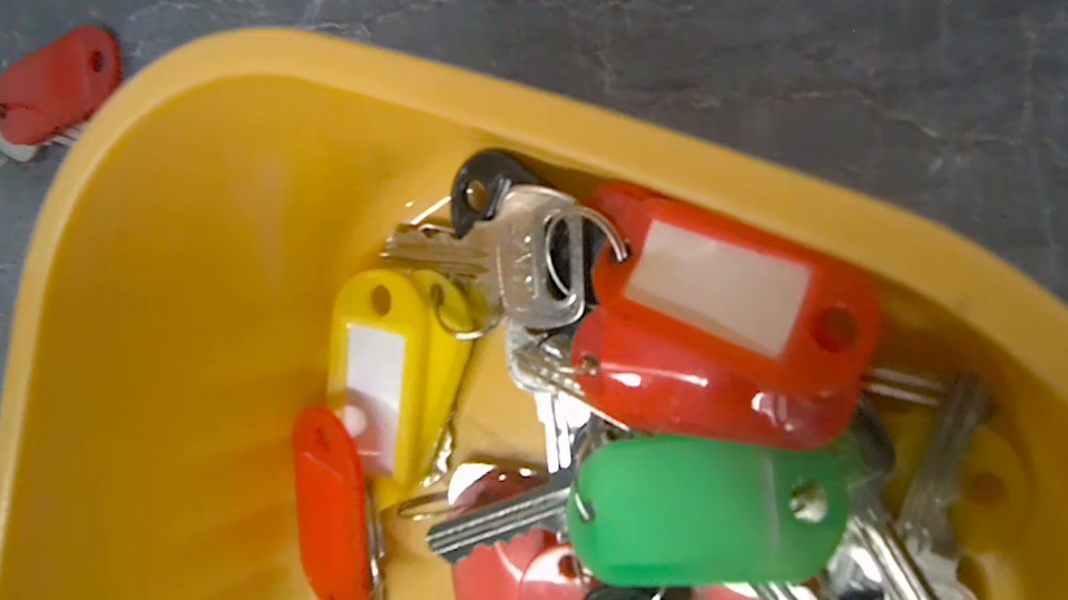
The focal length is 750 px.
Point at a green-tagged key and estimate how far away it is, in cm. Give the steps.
Location: (683, 511)
Edges: (567, 511), (848, 511)
Span in the image = 848 − 567 = 281 px
True span ≈ 4.9 cm
Depth = focal length × true span / span in the image = 750 × 4.9 / 281 = 13.1 cm
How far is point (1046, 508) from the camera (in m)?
0.114
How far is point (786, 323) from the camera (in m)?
0.113
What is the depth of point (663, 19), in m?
0.145
